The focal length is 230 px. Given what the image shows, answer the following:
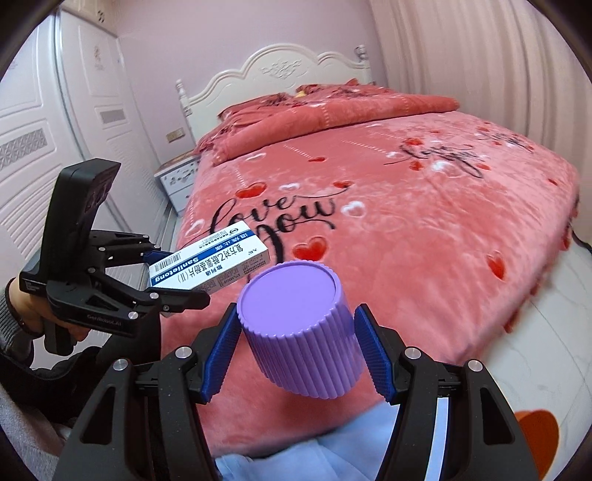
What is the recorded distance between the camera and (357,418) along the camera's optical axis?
0.620ft

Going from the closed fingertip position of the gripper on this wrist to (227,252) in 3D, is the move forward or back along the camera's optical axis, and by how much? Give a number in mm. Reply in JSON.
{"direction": "forward", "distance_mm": 68}

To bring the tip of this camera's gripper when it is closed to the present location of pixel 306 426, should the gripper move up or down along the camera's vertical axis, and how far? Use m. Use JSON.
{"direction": "down", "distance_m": 0.149}

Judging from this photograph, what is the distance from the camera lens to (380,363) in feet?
0.25

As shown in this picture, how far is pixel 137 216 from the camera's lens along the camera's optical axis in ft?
3.79

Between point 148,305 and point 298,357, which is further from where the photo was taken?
point 148,305

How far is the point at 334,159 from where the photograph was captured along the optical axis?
2.065 ft

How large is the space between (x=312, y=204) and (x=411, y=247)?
8.47 inches

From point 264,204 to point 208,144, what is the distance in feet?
3.62

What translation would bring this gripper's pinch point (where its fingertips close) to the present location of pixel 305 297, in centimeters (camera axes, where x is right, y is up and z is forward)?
(0.4, 1.5, -2.2)

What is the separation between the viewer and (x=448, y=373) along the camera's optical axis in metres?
0.06

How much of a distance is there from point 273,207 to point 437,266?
0.33m

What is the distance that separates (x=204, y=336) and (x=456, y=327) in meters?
0.27

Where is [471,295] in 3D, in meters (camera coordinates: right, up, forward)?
(0.231, -0.058, 0.229)

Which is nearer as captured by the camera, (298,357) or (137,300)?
(298,357)

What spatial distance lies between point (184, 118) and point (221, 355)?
2.19m

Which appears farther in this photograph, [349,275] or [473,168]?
[473,168]

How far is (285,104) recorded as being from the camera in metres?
1.29

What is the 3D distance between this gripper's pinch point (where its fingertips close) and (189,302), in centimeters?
9.3

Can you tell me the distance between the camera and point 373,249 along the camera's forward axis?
30.9cm

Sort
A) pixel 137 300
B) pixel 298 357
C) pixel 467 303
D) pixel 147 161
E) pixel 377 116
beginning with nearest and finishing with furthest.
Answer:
pixel 298 357
pixel 137 300
pixel 467 303
pixel 377 116
pixel 147 161

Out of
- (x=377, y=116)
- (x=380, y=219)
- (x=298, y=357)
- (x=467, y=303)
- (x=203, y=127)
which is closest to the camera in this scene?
(x=298, y=357)

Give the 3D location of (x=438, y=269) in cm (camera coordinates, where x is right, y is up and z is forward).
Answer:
(19.1, -2.5, 26.2)

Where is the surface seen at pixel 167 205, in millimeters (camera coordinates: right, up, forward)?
(-1103, 396, 1738)

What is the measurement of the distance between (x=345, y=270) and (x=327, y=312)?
20.1cm

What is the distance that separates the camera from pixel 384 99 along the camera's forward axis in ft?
3.19

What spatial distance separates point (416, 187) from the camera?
1.365ft
